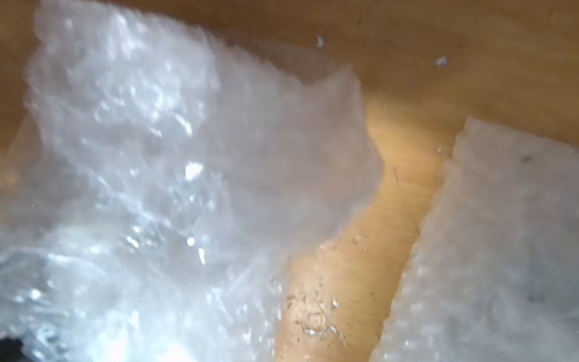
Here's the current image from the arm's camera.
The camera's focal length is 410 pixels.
the surface at 402,317 depth (from camera) = 14 centimeters.
the surface at 320,40 depth (from camera) = 17 centimeters.
the surface at 146,119 depth (from camera) = 10 centimeters.
the surface at 361,48 depth (from camera) = 17 centimeters.
the surface at 510,234 depth (from camera) = 11 centimeters.
the surface at 293,24 depth (from camera) = 16 centimeters.
the surface at 89,82 z distance from camera = 10 centimeters.
the surface at 293,24 to the surface at 146,119 straight line = 8 centimeters.
